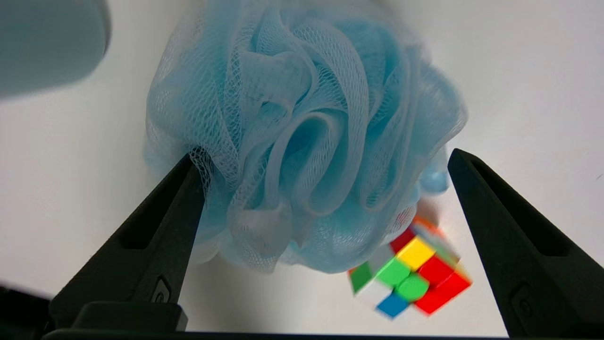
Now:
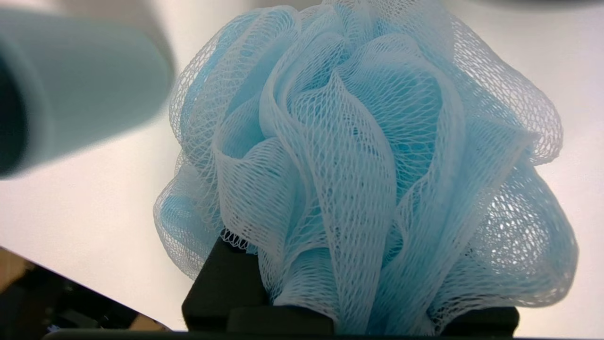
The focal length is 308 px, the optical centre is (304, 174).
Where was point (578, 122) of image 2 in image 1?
[518, 66]
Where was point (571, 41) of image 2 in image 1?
out of view
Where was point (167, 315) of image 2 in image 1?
hidden
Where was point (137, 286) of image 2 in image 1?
hidden
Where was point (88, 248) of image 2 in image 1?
[8, 242]
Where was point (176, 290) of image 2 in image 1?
hidden
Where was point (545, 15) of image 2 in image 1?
out of view
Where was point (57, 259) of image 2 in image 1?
out of view
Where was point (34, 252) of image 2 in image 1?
out of view
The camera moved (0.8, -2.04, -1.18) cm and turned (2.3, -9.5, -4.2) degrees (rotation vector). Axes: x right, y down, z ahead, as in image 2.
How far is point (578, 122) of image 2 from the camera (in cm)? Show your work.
Same point in image 1: (518, 66)
Lens distortion: small
Without the rotation = (518, 66) rotated by (-2.3, 9.5, 4.2) degrees = (609, 85)
Parallax in y = 85 − 122 = -37 px
Pixels from centre = 85 − 174 = -89 px
Depth = (focal length × move down − pixels from centre × move ahead) / parallax = (308 × (-2.04) − (-89) × (-1.18)) / (-37) = (-628.32 − 105.02) / (-37) = -733.34 / (-37) = 19.8 cm
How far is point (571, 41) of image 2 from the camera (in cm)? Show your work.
Same point in image 1: out of view, so can't triangulate
Estimated depth ≈ 18.1 cm
